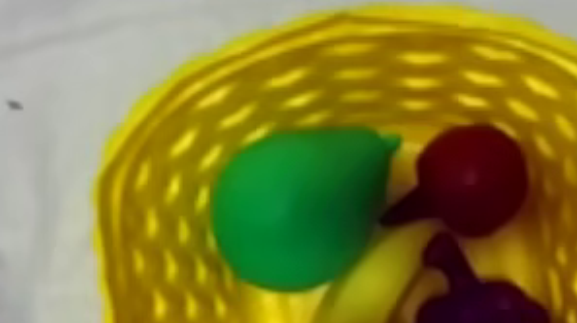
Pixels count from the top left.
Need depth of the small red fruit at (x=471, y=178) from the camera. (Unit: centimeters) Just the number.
28.8
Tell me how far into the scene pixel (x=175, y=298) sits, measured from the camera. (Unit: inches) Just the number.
11.2
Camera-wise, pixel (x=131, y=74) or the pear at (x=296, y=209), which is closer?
pear at (x=296, y=209)
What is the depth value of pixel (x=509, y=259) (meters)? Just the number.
0.315
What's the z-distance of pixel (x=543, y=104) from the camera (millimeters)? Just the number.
273
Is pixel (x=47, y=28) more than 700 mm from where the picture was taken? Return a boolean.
False
